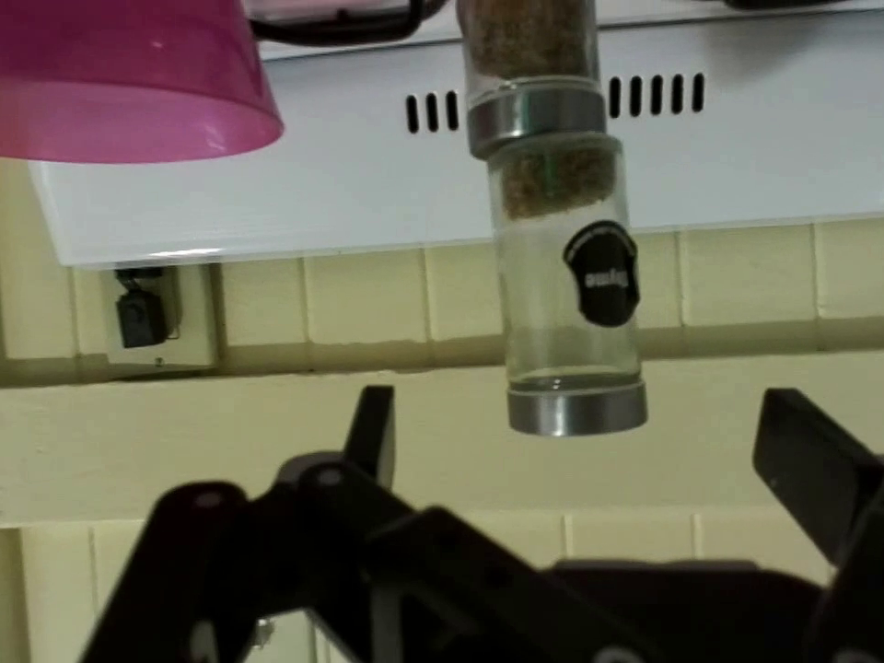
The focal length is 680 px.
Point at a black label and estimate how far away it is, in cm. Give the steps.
Location: (601, 247)
Endpoints: (591, 224), (622, 324)
Apparent size = √((622 − 591)² + (324 − 224)²) = 105 px
True size ≈ 3.3 cm
Depth = focal length × true size ÷ apparent size = 680 × 3.3 ÷ 105 = 21.4 cm
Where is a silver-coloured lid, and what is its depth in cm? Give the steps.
Location: (548, 412)
Endpoints: (508, 416), (647, 406)
Apparent size = √((647 − 508)² + (416 − 406)²) = 139 px
True size ≈ 4.4 cm
Depth = focal length × true size ÷ apparent size = 680 × 4.4 ÷ 139 = 21.5 cm
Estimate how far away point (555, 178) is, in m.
0.211
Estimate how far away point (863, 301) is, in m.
0.422
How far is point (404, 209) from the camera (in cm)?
39.0
